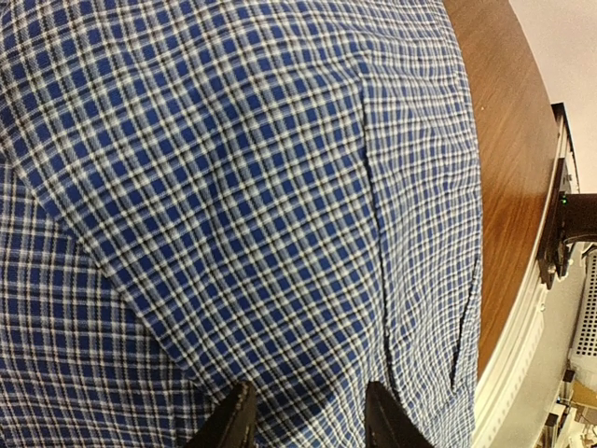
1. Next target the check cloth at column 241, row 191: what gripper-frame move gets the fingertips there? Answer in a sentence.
The TCP reaches the check cloth after a tool-frame translation of 2.0cm left, 6.1cm up and 2.2cm forward.
